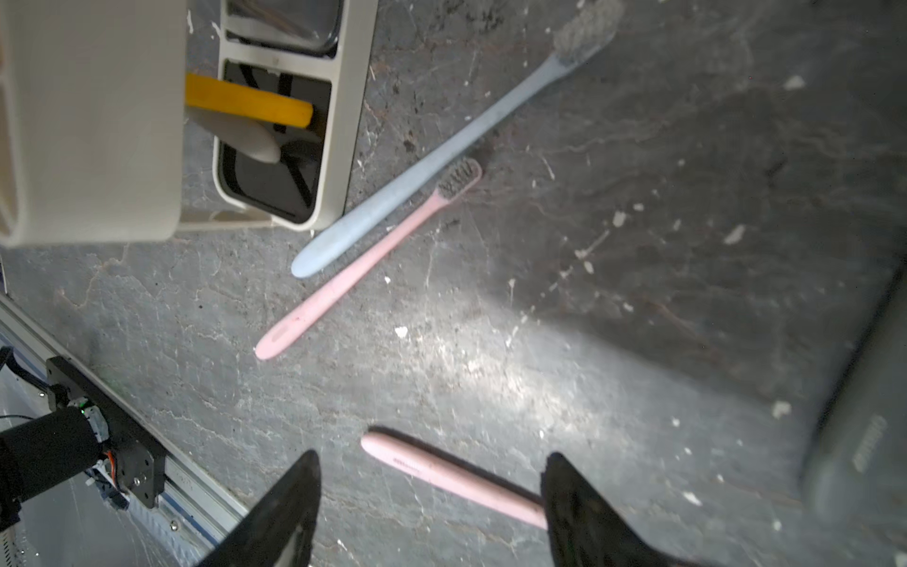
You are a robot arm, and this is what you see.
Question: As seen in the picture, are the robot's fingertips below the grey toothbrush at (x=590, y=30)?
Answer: Yes.

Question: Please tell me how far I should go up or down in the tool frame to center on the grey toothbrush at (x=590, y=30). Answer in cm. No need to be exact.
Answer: In the tool frame, the vertical correction needed to align with the grey toothbrush at (x=590, y=30) is 11 centimetres up.

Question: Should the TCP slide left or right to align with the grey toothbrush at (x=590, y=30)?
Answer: Relative to the gripper, the grey toothbrush at (x=590, y=30) is on the right.

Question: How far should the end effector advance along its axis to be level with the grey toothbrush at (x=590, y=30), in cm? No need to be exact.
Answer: In the pointing direction, the distance still to close between the jaws and the grey toothbrush at (x=590, y=30) is 8 centimetres.

